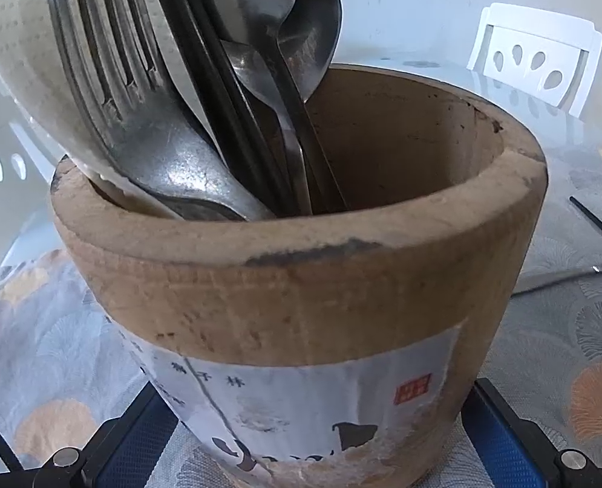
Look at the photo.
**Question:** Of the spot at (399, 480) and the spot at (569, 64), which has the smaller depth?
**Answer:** the spot at (399, 480)

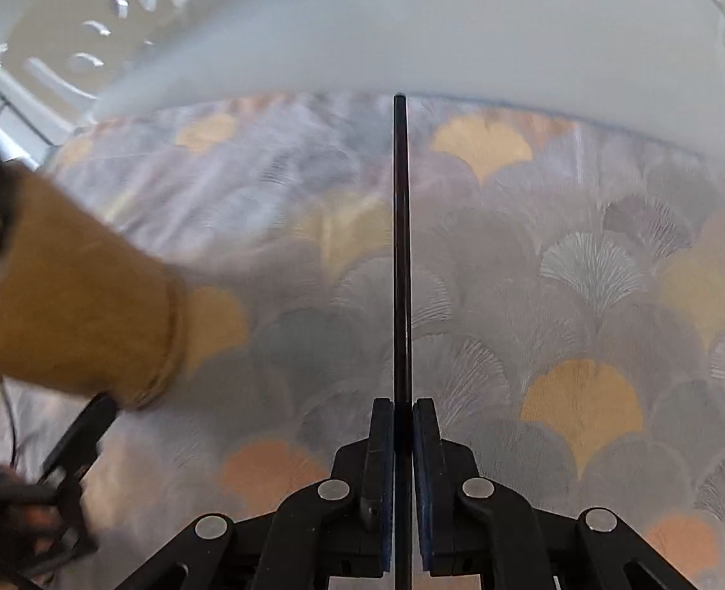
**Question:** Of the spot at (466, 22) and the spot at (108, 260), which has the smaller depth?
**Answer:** the spot at (108, 260)

